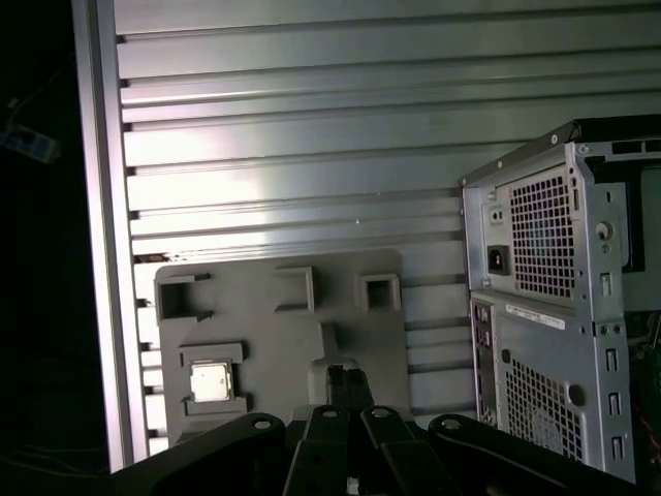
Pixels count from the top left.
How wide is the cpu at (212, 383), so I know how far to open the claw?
approx. 0.036 m
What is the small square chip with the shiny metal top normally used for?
Processing data in a computer
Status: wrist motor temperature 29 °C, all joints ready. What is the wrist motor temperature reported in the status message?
29 °C
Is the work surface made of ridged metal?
Yes, it is.
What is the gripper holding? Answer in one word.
Nothing
